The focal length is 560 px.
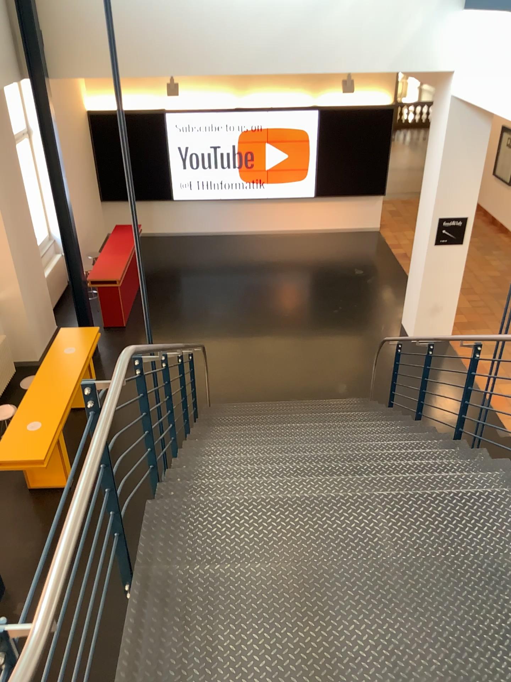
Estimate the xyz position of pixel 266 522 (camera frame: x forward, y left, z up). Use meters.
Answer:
(2.69, -0.06, -0.90)

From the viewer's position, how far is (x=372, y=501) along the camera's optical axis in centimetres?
286

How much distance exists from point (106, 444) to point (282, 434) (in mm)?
2203

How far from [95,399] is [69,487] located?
13.6 inches

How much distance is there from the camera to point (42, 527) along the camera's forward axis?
5.54 ft

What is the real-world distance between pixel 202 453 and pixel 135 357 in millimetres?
1149

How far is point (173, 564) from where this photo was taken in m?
2.48

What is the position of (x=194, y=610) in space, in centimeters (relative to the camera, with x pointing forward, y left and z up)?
(229, 24, -112)

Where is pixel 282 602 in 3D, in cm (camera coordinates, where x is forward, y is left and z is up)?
(232, -11, -110)

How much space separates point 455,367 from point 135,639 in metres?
3.55

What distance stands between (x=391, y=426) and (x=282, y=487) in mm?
2118

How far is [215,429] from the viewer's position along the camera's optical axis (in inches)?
179

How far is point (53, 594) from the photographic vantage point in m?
1.31

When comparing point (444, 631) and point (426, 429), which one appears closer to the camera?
point (444, 631)

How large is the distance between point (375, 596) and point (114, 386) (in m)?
1.41

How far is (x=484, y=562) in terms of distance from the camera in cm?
248

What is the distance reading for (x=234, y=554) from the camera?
8.27 feet

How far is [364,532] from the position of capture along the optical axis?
2.63 metres

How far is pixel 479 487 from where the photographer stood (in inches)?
114
